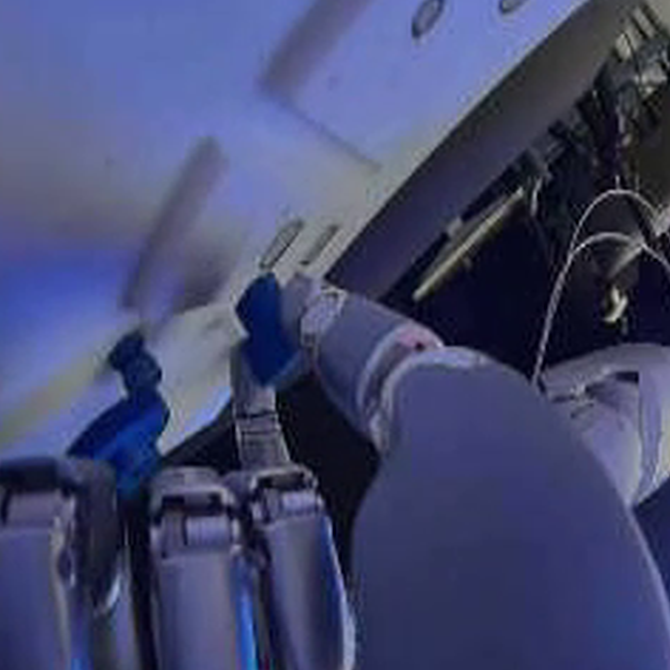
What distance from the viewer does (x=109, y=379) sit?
132 millimetres

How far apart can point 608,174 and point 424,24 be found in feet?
2.114

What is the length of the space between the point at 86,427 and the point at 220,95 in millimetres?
120

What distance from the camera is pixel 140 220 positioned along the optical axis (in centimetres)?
9.1

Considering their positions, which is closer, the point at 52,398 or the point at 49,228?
the point at 49,228

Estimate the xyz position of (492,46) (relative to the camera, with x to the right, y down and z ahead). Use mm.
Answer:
(64, -101, 142)

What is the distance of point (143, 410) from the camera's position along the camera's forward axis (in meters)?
0.155

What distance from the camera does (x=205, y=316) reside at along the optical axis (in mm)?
164

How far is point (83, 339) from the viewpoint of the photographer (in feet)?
0.339

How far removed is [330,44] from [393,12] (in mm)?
18

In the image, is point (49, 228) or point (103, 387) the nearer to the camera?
point (49, 228)

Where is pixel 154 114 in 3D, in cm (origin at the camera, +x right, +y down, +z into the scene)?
(-3.8, -3.8, 7.3)

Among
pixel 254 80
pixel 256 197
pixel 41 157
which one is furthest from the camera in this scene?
pixel 256 197

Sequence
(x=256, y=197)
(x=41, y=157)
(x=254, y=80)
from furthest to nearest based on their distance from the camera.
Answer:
(x=256, y=197), (x=254, y=80), (x=41, y=157)

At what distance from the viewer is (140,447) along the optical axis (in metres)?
0.160

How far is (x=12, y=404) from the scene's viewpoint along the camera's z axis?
0.088 m

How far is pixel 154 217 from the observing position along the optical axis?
0.095 m

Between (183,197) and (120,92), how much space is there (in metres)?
0.035

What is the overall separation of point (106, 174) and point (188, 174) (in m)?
0.024

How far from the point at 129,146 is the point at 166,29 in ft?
0.071

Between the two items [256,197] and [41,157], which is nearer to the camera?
[41,157]

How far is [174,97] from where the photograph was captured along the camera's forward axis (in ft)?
0.242

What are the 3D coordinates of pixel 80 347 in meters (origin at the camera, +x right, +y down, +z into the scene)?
(-0.078, 0.000, 0.104)
